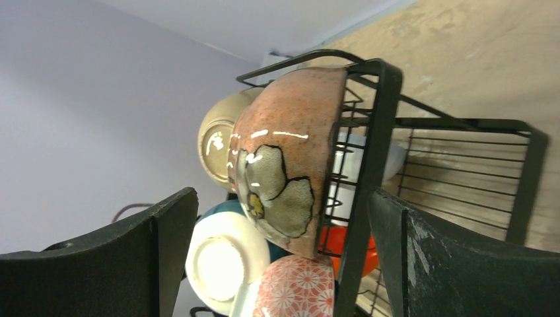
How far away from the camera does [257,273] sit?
9.66 inches

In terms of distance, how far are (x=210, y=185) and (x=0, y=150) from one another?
48.9 cm

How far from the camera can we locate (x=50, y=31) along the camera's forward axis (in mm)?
682

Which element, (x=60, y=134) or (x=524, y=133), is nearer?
(x=524, y=133)

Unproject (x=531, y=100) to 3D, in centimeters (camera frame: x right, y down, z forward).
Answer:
(26.7, -6.8, 30.7)

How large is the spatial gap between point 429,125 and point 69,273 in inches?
14.61

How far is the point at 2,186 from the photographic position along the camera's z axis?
0.65 metres

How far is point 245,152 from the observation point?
16.3cm

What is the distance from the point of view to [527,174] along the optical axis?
0.839ft

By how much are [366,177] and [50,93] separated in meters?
0.82

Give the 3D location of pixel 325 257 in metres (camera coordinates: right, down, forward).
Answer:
(0.025, 0.060, 0.183)

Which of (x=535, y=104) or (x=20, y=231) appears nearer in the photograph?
(x=535, y=104)

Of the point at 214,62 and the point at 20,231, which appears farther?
the point at 214,62

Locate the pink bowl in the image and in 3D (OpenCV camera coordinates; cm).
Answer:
(290,152), at (0.3, -0.5, 14.5)

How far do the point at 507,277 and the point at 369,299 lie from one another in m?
0.44

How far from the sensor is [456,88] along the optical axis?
382mm

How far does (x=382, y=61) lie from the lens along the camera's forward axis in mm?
173

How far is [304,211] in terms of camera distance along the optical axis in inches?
5.80
